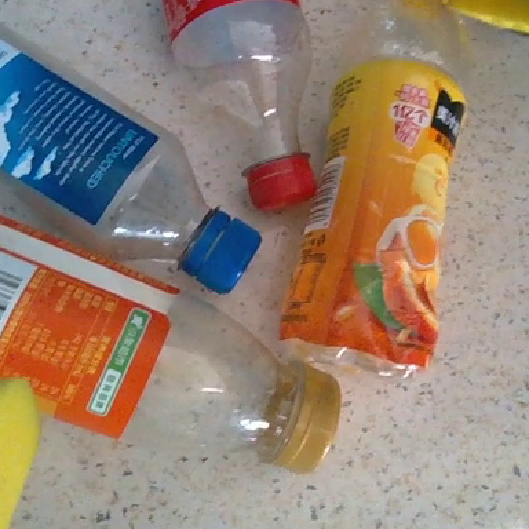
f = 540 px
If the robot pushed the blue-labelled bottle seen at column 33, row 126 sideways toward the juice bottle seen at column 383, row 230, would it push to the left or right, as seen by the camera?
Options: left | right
right

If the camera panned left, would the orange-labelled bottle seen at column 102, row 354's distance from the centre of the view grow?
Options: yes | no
no

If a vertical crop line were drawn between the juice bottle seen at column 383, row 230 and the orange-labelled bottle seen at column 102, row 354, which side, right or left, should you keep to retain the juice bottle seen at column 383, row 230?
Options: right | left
right

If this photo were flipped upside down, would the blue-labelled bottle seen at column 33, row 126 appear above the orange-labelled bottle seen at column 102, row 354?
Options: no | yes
no

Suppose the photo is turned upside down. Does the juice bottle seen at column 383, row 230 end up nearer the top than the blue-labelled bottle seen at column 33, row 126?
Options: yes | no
yes

